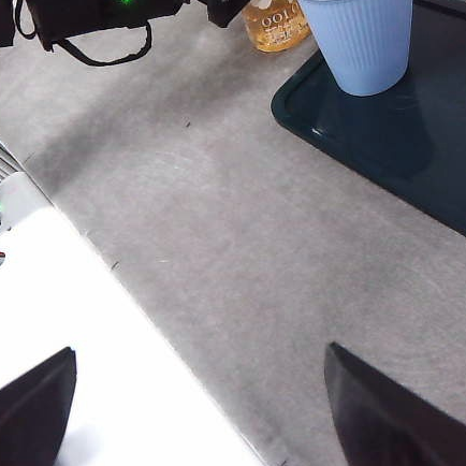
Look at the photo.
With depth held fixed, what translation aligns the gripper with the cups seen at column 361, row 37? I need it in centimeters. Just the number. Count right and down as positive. [11.1, -8.4]
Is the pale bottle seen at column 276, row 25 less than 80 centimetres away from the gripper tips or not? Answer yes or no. yes
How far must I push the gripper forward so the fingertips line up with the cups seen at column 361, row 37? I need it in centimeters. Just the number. 25.8
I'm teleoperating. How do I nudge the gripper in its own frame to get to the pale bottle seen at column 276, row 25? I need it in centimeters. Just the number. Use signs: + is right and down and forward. [7.0, -9.8, 37.4]
